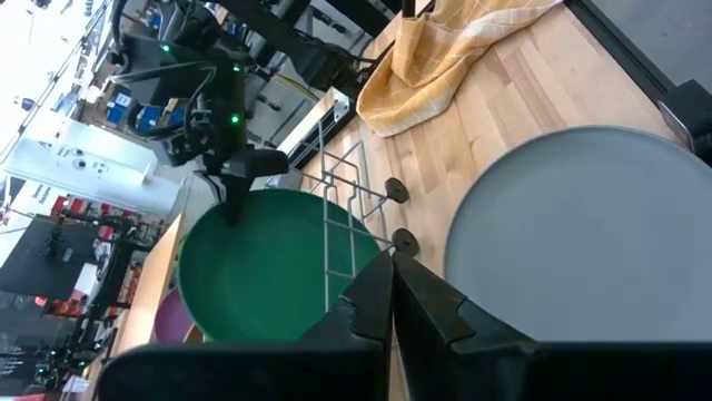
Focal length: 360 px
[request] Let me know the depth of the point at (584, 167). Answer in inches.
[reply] 14.7
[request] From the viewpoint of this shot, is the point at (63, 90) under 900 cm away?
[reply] Yes
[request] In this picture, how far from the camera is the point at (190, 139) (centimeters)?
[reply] 40.0
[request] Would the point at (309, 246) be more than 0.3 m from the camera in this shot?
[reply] Yes
